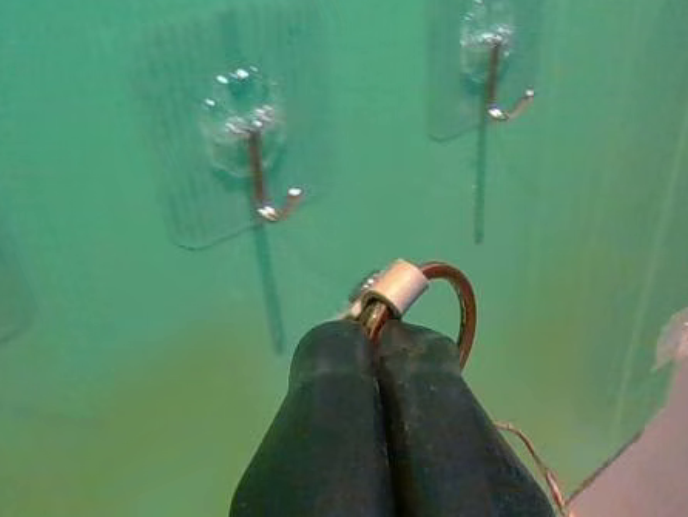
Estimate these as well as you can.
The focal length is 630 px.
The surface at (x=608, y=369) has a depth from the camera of 32.3 cm.
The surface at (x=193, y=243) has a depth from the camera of 14.2 cm.
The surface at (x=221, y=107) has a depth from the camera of 13.6 cm.
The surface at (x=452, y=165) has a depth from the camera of 18.7 cm.
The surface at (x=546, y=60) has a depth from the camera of 19.5 cm.
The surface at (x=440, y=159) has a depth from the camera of 18.3 cm.
